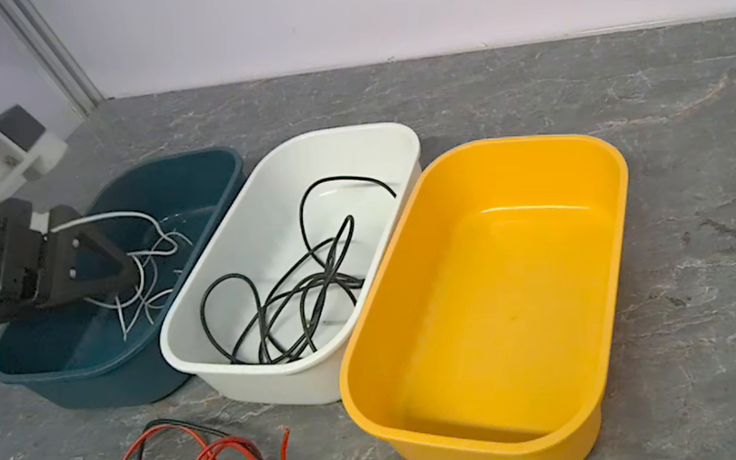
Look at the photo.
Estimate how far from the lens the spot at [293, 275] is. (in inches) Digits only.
22.2
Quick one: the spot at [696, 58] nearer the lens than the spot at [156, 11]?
Yes
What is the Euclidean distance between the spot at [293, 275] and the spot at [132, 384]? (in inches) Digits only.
5.8
